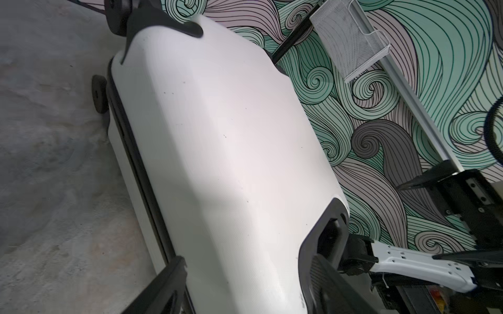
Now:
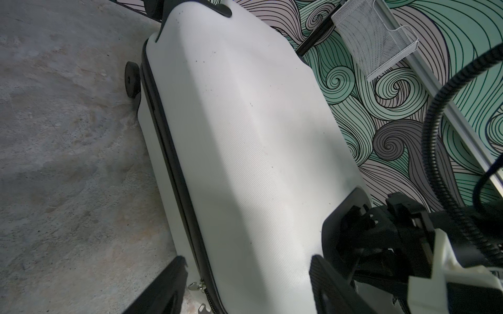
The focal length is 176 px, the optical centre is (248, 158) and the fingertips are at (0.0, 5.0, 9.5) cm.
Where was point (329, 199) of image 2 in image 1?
[307, 218]
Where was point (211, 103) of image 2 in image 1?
[182, 139]
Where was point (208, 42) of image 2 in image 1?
[177, 71]
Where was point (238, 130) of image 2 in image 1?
[210, 167]
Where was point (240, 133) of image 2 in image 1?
[212, 171]
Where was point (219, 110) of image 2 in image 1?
[191, 147]
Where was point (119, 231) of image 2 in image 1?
[93, 262]
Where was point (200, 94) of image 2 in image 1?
[170, 130]
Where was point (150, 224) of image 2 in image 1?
[128, 250]
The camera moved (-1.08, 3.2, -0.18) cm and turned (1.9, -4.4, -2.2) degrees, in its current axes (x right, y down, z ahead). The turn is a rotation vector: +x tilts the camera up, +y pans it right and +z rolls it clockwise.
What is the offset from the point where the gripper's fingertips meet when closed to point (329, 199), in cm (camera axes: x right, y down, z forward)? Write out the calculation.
Match in image 1: (307, 218)
Lens distortion: small
With the camera's turn undone = (307, 218) rotated by (-1.9, 4.4, 2.2) degrees = (321, 229)
Parallax in y = 229 - 199 = 30 px
Pixels from centre = 229 - 158 = 71 px
Depth = (focal length · move down - pixels from centre · move ahead) / parallax = (176 · 3.2 - 71 · (-0.18)) / 30 = (563.2 - (-12.78)) / 30 = 575.98 / 30 = 19.2 cm
Right of the camera ≈ 8.8 cm
Down from the camera ≈ 4.1 cm
From the fingertips = (right, down, depth) - fingertips = (8.8, 4.1, 19.2) - (0.0, 5.0, 9.5) = (8.8, -0.9, 9.7) cm
Between the fingers? no
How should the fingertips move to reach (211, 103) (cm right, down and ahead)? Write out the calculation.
Match in image 1: (182, 139)
Lens distortion: small
With the camera's turn undone = (182, 139) rotated by (-1.9, 4.4, 2.2) degrees = (198, 143)
Parallax in y = 143 - 103 = 40 px
Pixels from centre = 143 - 158 = -15 px
Depth = (focal length · move down - pixels from centre · move ahead) / parallax = (176 · 3.2 - (-15) · (-0.18)) / 40 = (563.2 - 2.7) / 40 = 560.5 / 40 = 14.0 cm
Right of the camera ≈ -3.0 cm
Down from the camera ≈ -4.1 cm
From the fingertips = (right, down, depth) - fingertips = (-3.0, -4.1, 14.0) - (0.0, 5.0, 9.5) = (-3.0, -9.1, 4.5) cm
Between the fingers? no
